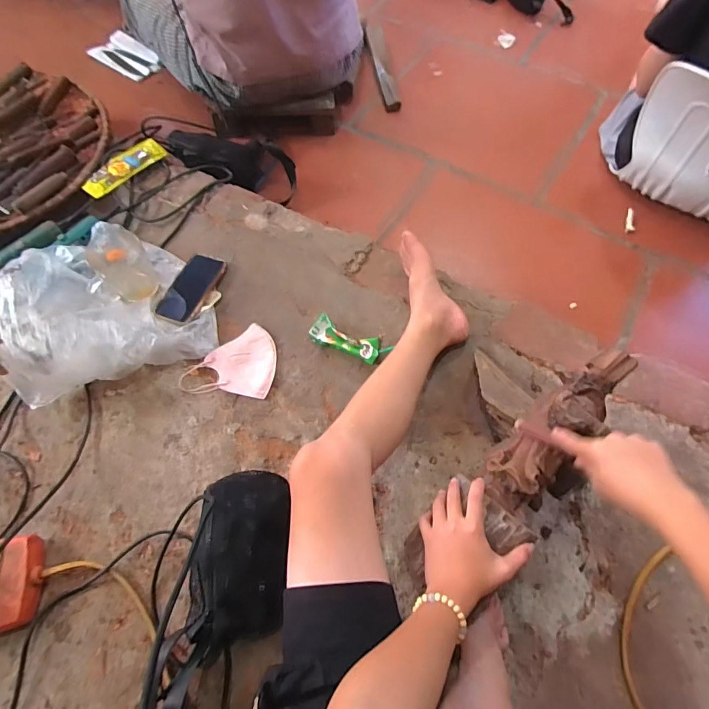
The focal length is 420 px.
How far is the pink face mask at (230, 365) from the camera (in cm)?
71.1
